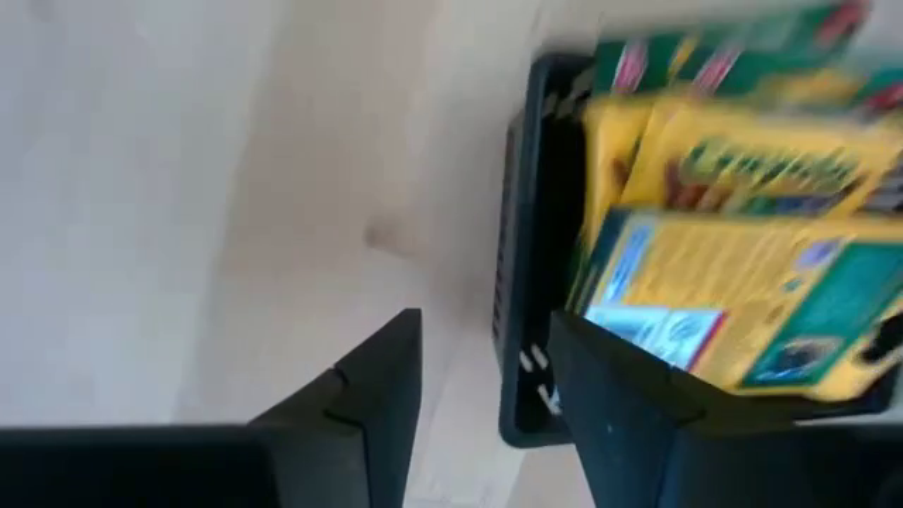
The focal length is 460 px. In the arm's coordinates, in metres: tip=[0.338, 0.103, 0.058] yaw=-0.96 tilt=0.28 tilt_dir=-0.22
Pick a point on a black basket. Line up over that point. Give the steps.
Black basket: at (546, 143)
Spot straight below the gripper: (438, 269)
Offset right in the image: about 0.020 m
Offset up in the image: about 0.044 m
Image right, in the arm's axes = (cos(yaw), sin(yaw)) = (cos(-0.96), sin(-0.96)) = (0.574, -0.819)
Image up, in the arm's axes = (-sin(yaw), cos(yaw)) = (0.819, 0.574)
Move = offset right * image right + offset up * image up = 0.020 * (0.574, -0.819) + 0.044 * (0.819, 0.574) = (0.048, 0.009) m
Target = tip + move = (0.338, 0.103) + (0.048, 0.009) = (0.386, 0.112) m
Distance to move = sqrt(0.048^2 + 0.009^2) = 0.049 m
Lined up to begin with (within 0.02 m)? 0.049 >= 0.02, so no
